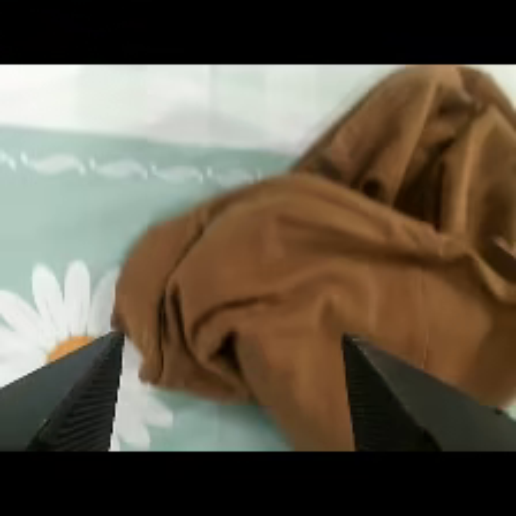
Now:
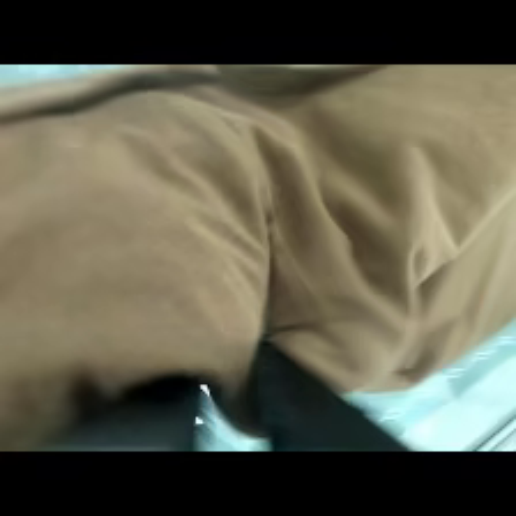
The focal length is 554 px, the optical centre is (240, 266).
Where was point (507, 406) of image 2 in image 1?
out of view
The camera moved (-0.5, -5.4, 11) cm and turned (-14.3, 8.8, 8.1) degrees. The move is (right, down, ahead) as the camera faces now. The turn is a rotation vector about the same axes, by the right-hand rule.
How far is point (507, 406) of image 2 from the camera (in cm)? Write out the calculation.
In image 1: out of view, so can't triangulate
Depth by eye ≈ 44.9 cm
